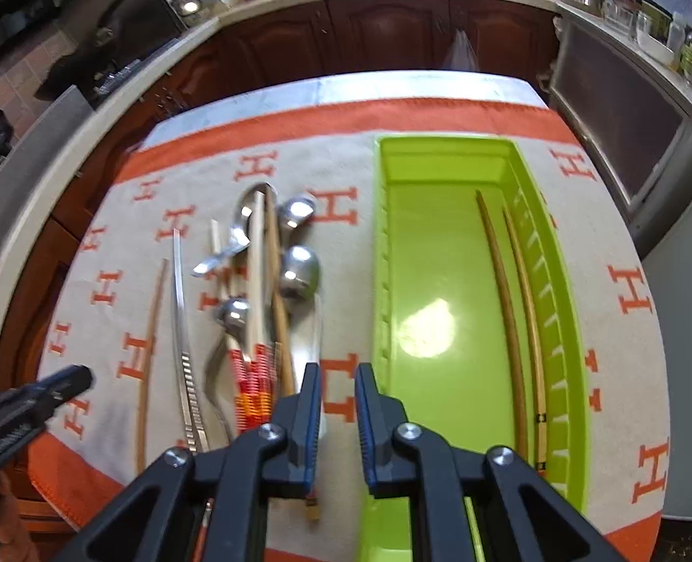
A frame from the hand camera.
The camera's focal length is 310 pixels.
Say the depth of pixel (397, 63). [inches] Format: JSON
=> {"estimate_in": 31.9}
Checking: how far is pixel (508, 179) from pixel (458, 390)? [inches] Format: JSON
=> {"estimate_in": 6.9}
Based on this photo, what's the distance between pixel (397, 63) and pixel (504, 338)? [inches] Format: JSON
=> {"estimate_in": 38.4}
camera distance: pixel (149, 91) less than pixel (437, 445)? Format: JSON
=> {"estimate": false}
